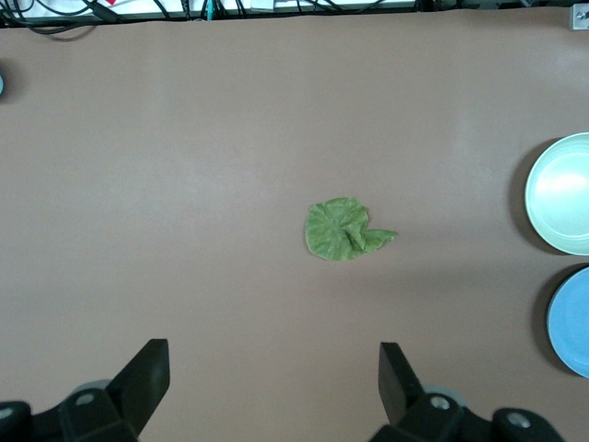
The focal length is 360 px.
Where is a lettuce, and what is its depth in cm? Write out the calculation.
Location: (342, 230)
Edge pixels: (339, 198), (356, 256)
Span in pixels = √((356 − 339)² + (256 − 198)²) = 60 px
Physical span ≈ 10.4 cm
Depth = focal length × physical span ÷ span in pixels = 360 × 10.4 ÷ 60 = 62.4 cm
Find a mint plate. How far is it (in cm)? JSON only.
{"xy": [563, 193], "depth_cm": 59.5}
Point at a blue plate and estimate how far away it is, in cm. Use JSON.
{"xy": [571, 322], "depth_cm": 60.3}
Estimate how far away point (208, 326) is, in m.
0.631
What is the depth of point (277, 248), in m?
0.621
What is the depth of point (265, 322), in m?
0.628
